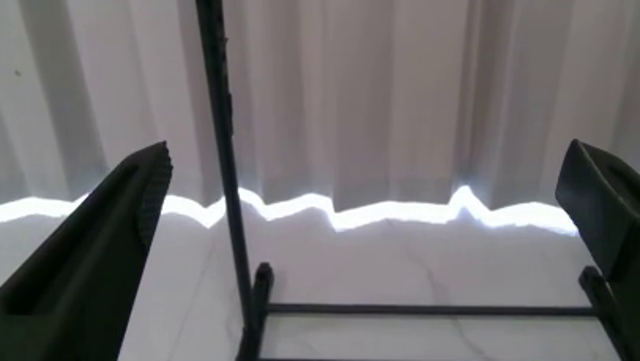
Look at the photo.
[request] how far is it the spot at (571, 104) to the spot at (360, 43)
Give it in cm. Digits only.
[reply] 49.4
[request] Range to the spot at (202, 96), in cm? Digits only.
[reply] 119.3
[request] distance camera the spot at (273, 111)
Give it in cm. Digits only.
[reply] 124.2
[request] Give me the depth of the spot at (407, 95). Give it in cm. Digits only.
[reply] 117.6
[request] Report the depth value at the spot at (598, 128). Give it in cm. Digits only.
[reply] 116.4
[request] Say whether the spot at (571, 104) is located less than 170 cm from the camera that shot this.
[reply] Yep
